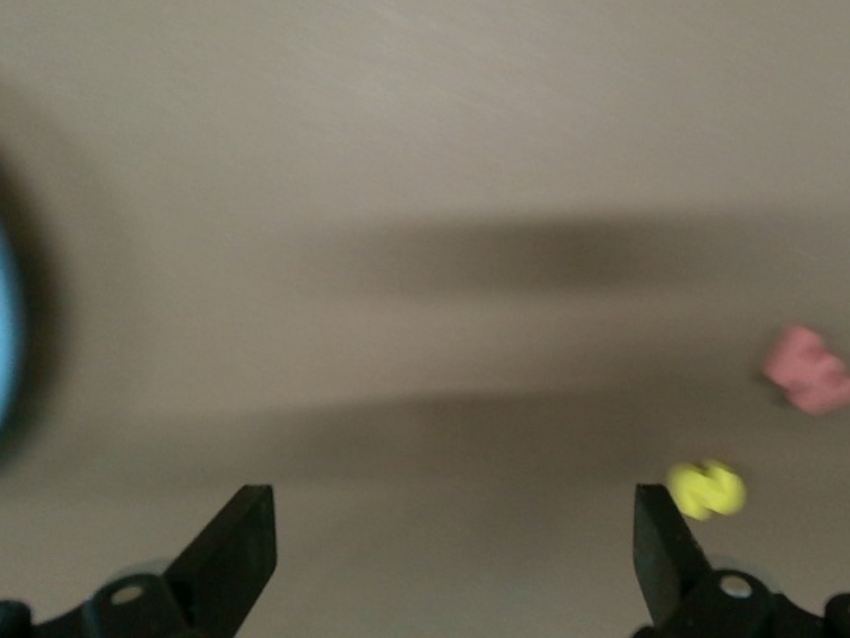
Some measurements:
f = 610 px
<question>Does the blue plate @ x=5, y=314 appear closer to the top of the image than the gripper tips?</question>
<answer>yes</answer>
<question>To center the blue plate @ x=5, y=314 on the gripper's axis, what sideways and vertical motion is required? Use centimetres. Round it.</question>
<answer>17 to the left, 4 up</answer>
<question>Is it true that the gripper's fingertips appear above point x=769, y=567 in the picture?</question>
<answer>yes</answer>
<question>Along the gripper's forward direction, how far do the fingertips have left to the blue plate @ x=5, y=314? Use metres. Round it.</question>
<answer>0.06</answer>
